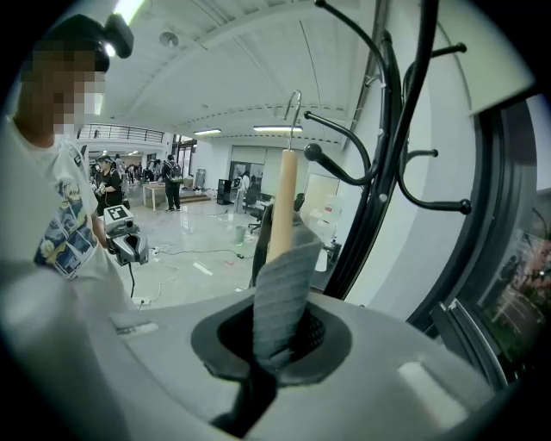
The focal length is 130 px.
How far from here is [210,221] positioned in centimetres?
333.0

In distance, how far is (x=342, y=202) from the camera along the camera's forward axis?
1874 mm

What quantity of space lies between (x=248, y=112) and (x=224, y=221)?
296.8 cm

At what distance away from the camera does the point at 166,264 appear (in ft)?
5.025

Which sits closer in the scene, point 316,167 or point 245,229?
point 245,229

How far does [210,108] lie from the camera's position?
254.6 cm

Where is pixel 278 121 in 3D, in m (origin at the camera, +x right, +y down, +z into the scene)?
(0.051, -2.465, 2.775)

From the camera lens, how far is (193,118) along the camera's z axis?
3.079 m

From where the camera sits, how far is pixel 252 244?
2.709 metres

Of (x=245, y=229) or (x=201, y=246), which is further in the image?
(x=245, y=229)

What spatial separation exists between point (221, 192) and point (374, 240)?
5610mm

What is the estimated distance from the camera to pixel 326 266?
100.8cm

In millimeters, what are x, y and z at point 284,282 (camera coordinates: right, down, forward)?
(4, 32, 63)

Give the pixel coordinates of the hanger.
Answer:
[282, 199]

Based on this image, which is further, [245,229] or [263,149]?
[263,149]

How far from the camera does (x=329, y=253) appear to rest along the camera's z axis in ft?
3.898

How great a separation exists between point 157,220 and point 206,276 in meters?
2.573

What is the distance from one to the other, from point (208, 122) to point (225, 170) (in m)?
2.010
